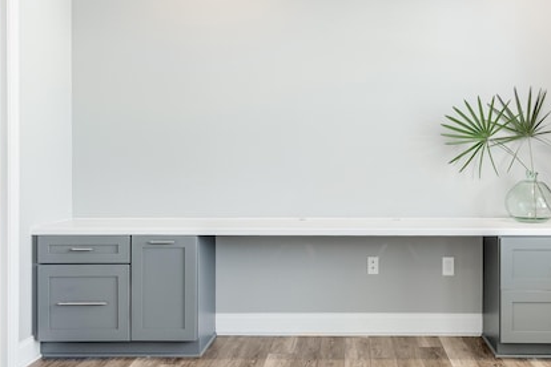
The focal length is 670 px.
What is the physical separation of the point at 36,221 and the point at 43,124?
22.1 inches

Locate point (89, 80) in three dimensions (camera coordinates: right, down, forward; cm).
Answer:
(-118, -66, 427)

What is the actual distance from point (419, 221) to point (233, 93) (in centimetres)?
140

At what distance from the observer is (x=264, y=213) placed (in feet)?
13.8

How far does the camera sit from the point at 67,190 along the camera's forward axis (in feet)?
13.9

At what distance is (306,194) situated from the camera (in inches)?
165

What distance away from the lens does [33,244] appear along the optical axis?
3.74m

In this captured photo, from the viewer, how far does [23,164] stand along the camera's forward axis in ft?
11.9

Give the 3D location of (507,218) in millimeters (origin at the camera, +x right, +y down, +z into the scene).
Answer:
(1442, 219, 4086)

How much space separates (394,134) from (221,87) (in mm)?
1130

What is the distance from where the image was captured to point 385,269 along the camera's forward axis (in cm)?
419

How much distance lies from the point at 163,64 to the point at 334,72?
3.57ft

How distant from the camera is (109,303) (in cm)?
376

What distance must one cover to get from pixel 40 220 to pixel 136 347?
0.91m

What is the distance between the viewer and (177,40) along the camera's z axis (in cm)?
421

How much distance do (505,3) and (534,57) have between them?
385 millimetres

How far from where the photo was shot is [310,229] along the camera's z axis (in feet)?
12.1

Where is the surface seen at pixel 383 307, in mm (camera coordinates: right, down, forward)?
(683, 782, 4188)
